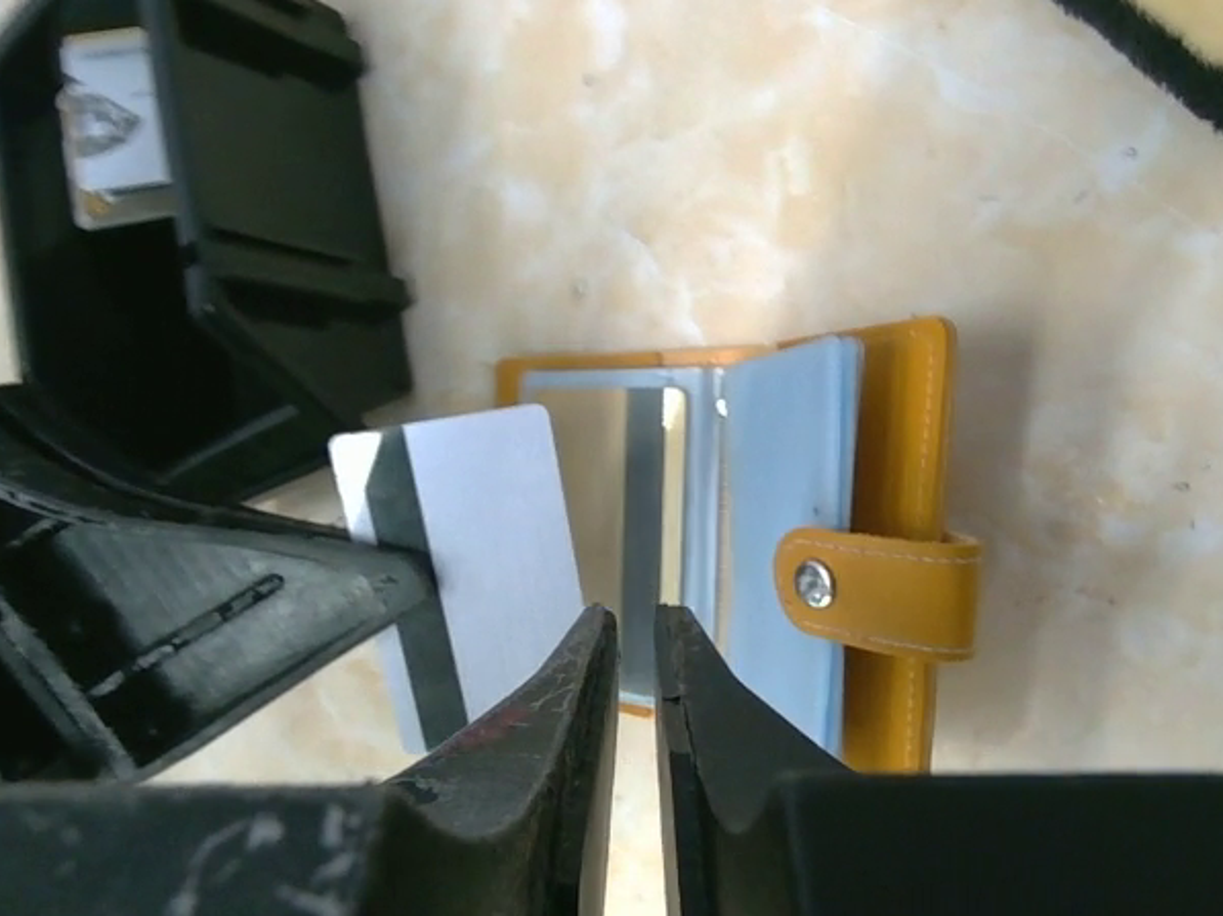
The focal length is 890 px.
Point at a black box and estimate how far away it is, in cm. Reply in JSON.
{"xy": [205, 318], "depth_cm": 24.0}
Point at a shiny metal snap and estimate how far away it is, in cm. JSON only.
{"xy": [816, 589], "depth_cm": 17.1}
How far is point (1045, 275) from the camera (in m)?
0.196
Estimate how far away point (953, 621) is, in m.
0.157
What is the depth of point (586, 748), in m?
0.104
